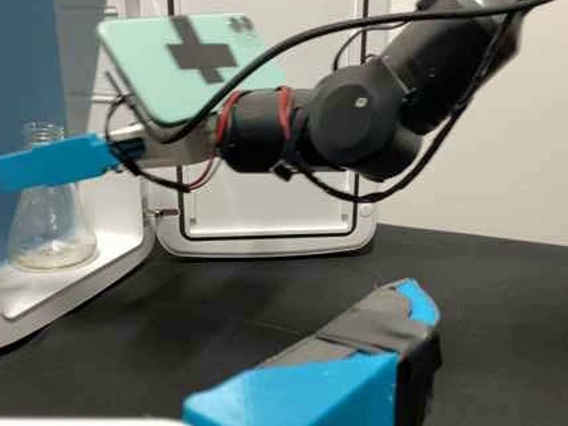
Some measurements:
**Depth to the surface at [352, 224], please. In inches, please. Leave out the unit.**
29.0

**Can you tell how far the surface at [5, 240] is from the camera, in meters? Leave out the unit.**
0.619

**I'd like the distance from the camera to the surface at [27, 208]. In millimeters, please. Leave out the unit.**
595

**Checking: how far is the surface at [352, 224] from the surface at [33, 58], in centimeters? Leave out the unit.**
39.0

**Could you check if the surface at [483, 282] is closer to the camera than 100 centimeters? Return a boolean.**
true

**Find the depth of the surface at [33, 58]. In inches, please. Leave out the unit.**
24.5

